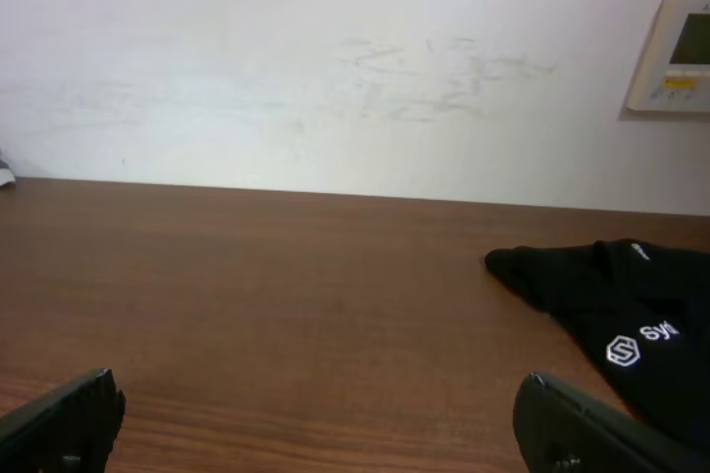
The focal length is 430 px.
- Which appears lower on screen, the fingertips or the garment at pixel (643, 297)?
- the fingertips
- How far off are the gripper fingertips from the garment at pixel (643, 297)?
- 41 cm
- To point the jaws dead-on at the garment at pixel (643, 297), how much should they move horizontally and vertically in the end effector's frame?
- right 29 cm and down 14 cm
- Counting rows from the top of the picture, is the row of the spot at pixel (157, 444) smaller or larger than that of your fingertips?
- larger
